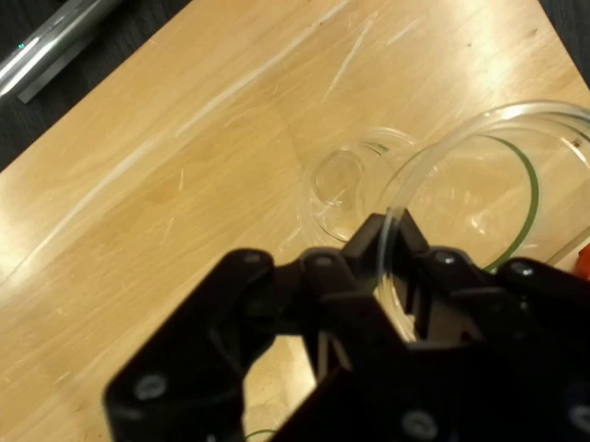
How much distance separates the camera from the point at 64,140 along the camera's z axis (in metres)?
0.372

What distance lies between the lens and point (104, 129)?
1.226 feet

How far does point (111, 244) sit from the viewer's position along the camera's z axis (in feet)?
1.293

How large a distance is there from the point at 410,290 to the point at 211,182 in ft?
0.918

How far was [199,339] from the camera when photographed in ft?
0.306

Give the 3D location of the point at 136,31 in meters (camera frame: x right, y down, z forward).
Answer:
(-0.389, -0.468, 1.128)

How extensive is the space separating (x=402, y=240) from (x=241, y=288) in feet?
0.200

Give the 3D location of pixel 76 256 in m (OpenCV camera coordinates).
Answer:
(-0.186, 0.031, 0.394)

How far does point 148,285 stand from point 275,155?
161 mm

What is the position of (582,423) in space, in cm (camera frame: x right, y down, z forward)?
(4.3, 3.0, 6.5)

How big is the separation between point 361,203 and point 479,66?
6.11 inches

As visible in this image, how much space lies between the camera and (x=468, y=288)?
0.351 ft

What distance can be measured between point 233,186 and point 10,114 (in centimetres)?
104.2

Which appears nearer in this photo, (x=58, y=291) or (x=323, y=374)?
(x=323, y=374)

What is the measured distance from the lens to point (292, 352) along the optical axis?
122 mm

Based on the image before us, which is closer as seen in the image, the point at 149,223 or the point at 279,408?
the point at 279,408

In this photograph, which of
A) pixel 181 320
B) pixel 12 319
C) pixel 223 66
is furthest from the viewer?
pixel 12 319

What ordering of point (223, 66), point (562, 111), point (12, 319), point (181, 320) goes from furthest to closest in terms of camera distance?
point (12, 319) → point (223, 66) → point (562, 111) → point (181, 320)

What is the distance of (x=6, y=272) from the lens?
39.2cm

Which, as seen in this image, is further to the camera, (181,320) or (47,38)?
(47,38)

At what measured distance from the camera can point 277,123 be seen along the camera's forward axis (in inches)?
15.09

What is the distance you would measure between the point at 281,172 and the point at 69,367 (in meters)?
0.260

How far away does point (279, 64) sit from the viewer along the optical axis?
0.373m
